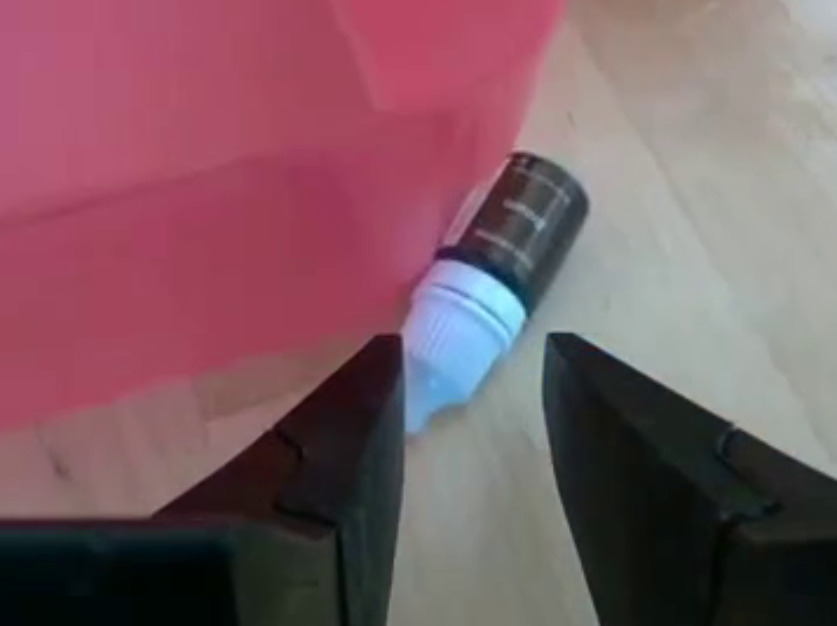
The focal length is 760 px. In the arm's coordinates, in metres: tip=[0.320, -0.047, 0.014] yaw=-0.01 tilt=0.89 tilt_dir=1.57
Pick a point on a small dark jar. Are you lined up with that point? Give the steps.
Small dark jar: at (500, 254)
Spot straight below the gripper: (467, 382)
Gap right in the image ≈ 0.006 m
Gap up in the image ≈ 0.020 m
Image right, in the arm's axes = (cos(yaw), sin(yaw)) = (cos(-0.01), sin(-0.01)) = (1.000, -0.010)
Image up, in the arm's axes = (-sin(yaw), cos(yaw)) = (0.010, 1.000)
Move = gap right × image right + gap up × image up = 0.006 × (1.000, -0.010) + 0.020 × (0.010, 1.000) = (0.006, 0.020) m
Target = tip + move = (0.320, -0.047) + (0.006, 0.020) = (0.326, -0.027) m
Length of the move = √(0.006² + 0.020²) = 0.021 m
Lined up (within 0.02 m)? 0.021 ≥ 0.02, so no
